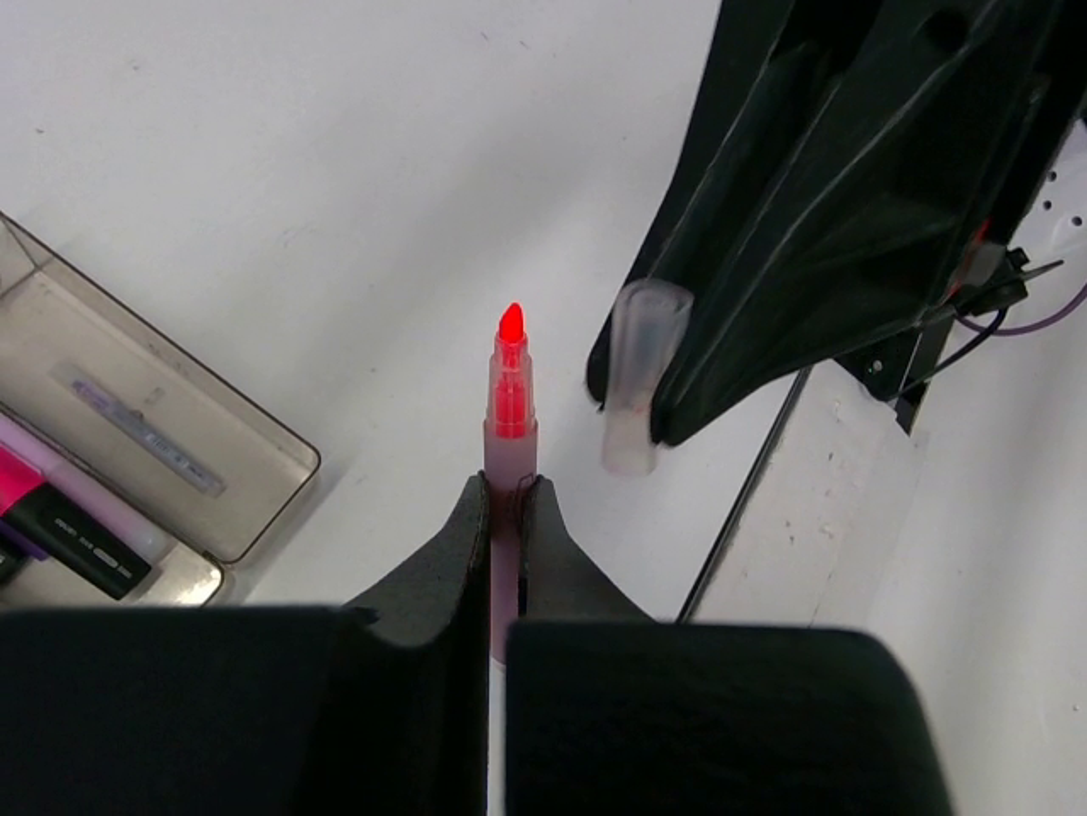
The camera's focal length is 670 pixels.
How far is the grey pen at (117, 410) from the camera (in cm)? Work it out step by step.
Physical size ≈ 12.1 cm
Edges: (61, 367), (219, 490)
Size in the image = √((219 − 61)² + (490 − 367)²) = 200 px
Depth = focal length × physical size ÷ size in the image = 670 × 12.1 ÷ 200 = 40.5 cm
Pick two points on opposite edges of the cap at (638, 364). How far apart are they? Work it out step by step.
Physical size ≈ 4.1 cm
Edges: (613, 473), (658, 279)
Size in the image = √((658 − 613)² + (473 − 279)²) = 199 px
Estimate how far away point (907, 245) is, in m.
0.143
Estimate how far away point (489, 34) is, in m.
0.584
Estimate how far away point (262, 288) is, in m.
0.455
